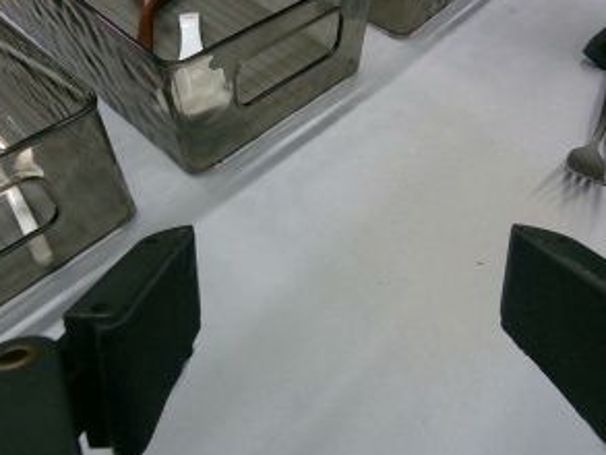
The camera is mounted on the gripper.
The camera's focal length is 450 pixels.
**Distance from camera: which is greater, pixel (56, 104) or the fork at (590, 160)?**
The fork at (590, 160) lies farther out.

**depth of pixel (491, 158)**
Roughly 27.8cm.

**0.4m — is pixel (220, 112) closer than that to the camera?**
Yes

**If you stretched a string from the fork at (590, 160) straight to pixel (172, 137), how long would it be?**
roughly 25.5cm

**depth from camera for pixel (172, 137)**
Estimated at 24.4cm.

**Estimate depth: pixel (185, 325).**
Roughly 9.2cm.

